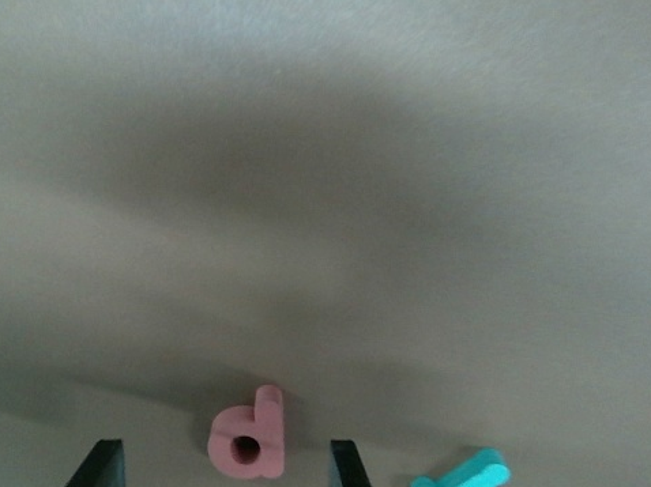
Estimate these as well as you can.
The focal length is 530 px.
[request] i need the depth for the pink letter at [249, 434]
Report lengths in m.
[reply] Approx. 0.172 meters
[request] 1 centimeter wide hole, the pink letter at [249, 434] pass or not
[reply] No
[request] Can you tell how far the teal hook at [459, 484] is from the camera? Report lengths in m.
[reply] Approx. 0.177 meters
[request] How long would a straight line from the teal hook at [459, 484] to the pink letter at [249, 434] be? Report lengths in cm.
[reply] Approx. 7.3 centimeters
